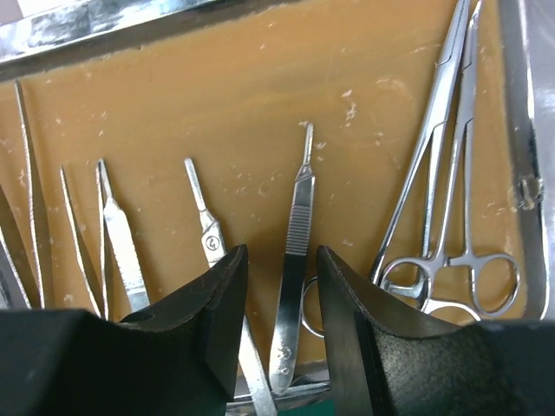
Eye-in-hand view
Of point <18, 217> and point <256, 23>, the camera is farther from point <18, 217>.
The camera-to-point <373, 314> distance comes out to 8 centimeters.
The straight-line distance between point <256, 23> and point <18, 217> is 14 centimeters.
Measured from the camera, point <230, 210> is 15 centimeters away.
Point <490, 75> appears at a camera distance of 13 centimeters.
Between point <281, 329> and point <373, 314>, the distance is 9 centimeters.
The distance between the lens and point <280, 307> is 15 centimeters.
